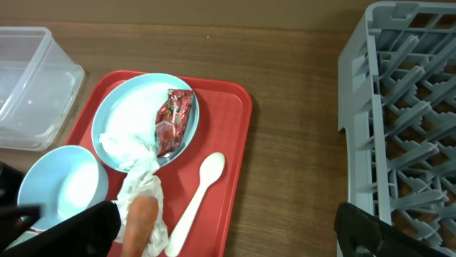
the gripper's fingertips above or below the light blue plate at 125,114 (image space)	below
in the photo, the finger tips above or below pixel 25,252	above
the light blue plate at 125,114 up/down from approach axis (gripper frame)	78 mm down
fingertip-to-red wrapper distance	303 mm
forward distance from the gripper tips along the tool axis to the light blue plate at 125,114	310 mm
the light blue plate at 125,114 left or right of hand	left
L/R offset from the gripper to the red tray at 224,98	4 mm to the left
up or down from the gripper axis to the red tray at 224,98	down
